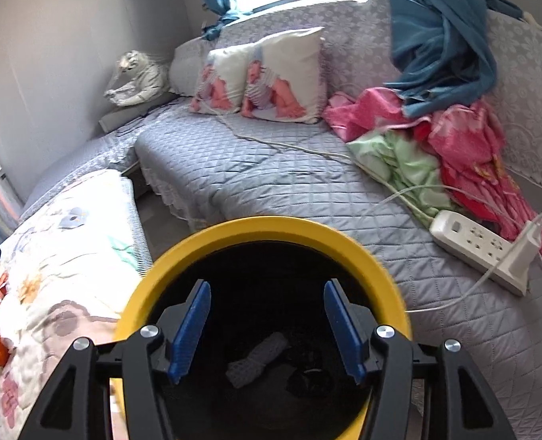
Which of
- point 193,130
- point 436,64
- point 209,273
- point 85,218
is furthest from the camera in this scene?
point 193,130

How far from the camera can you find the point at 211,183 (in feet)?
1.894

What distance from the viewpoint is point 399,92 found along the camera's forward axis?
1.568 feet

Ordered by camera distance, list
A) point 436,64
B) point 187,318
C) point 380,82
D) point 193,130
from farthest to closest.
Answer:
point 193,130
point 380,82
point 436,64
point 187,318

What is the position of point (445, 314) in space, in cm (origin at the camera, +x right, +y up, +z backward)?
(21.9, -11.9, -23.2)

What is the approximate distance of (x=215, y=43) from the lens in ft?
4.133

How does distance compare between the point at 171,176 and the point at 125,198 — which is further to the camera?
the point at 171,176

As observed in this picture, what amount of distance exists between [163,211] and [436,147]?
1304mm

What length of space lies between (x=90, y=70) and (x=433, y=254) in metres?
2.554

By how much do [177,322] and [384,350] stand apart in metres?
0.075

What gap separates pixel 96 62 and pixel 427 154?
2474 mm

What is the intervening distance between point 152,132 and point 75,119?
131.6 cm

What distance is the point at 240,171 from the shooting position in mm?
588

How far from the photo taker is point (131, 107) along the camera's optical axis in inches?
63.93

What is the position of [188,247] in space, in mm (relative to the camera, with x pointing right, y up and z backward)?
(-95, -31, -268)

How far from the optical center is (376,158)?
0.440 metres

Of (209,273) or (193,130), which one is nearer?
(209,273)

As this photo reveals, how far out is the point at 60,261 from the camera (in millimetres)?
250

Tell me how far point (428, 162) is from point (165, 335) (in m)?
0.460

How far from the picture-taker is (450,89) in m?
0.367

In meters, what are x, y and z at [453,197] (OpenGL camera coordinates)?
(0.319, 0.040, -0.337)

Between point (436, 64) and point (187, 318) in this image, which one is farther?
point (436, 64)

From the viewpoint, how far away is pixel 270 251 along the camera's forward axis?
0.272m
